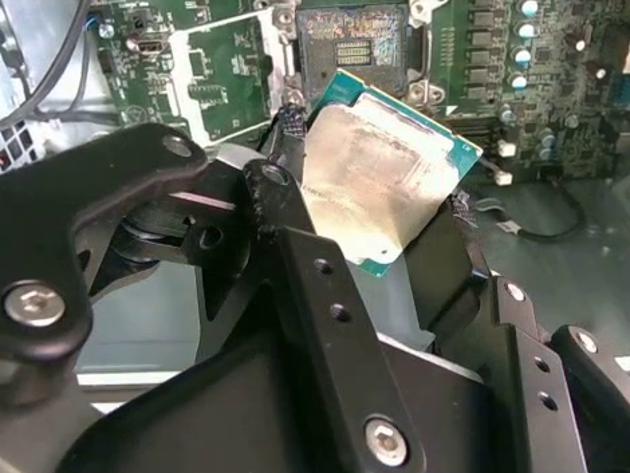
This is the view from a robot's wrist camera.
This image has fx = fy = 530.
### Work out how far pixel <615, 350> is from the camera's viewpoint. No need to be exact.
23 cm

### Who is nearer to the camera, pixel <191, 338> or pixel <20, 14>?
pixel <191, 338>

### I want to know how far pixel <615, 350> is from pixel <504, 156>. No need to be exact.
13 cm

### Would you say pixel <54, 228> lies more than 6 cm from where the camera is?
yes

